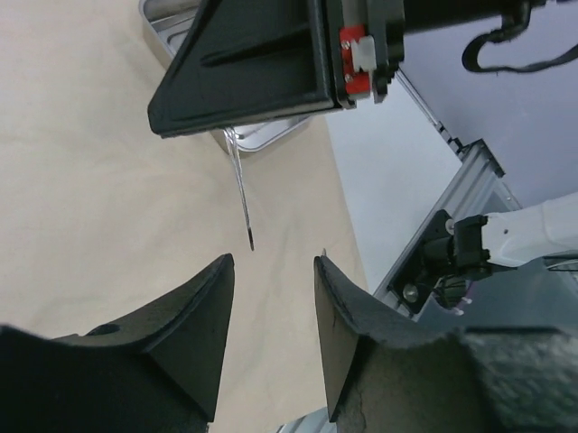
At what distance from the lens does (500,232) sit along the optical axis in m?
0.443

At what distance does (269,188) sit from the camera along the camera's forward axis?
19.67 inches

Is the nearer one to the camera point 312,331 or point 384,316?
point 384,316

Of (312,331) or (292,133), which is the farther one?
(292,133)

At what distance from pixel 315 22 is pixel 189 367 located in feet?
0.343

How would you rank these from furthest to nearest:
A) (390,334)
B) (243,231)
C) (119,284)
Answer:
(243,231), (119,284), (390,334)

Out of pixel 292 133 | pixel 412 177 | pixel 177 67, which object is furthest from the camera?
pixel 412 177

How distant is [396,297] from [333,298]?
50.4cm

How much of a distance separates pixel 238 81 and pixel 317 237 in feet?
1.292

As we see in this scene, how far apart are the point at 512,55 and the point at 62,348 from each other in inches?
29.73

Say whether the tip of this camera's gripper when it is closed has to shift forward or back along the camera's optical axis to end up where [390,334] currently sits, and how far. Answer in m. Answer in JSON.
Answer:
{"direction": "back", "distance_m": 0.080}

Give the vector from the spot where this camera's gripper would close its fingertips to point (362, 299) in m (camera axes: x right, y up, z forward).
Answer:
(0.025, -0.004, -0.055)

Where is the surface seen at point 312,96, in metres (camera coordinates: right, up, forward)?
(0.009, 0.041, 0.118)

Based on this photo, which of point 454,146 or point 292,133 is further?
point 454,146

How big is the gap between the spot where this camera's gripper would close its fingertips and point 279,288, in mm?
331

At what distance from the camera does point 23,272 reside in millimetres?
355

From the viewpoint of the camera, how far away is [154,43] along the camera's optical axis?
0.454 meters

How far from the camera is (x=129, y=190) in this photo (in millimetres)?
417

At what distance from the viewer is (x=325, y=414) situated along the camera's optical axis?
0.465m

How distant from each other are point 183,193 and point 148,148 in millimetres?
70

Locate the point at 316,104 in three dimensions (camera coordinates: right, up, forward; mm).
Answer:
(10, 39, 119)

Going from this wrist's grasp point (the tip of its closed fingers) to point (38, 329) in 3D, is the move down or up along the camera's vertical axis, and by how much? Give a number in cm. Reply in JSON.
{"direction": "down", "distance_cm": 9.2}

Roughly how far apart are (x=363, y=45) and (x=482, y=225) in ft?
1.448

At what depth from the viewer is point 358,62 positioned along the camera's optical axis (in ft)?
0.347

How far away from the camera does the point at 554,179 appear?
2.270ft

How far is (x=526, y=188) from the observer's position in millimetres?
742

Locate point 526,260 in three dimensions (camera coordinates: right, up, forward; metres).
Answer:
(0.297, -0.049, 0.435)
